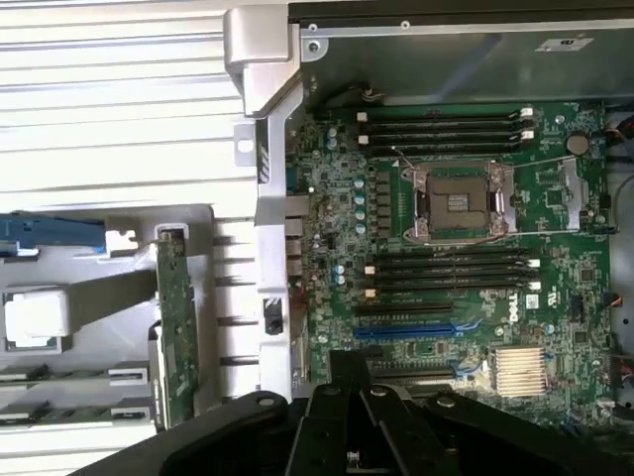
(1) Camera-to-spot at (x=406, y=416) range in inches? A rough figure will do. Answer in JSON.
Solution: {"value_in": 4}
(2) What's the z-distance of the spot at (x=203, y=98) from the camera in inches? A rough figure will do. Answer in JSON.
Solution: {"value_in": 15}
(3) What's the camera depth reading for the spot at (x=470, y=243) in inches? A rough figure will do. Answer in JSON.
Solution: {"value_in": 14}
